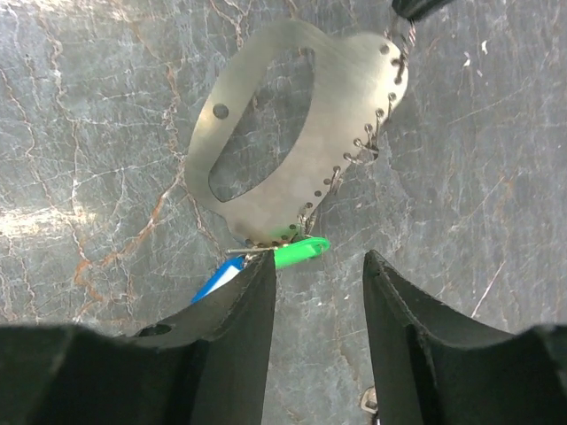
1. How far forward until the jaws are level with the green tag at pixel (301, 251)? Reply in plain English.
The approach depth from the fingertips to the green tag at pixel (301, 251) is about 5.3cm.
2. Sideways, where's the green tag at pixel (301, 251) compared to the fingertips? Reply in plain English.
Relative to the jaws, the side-to-side position of the green tag at pixel (301, 251) is 1.2cm left.
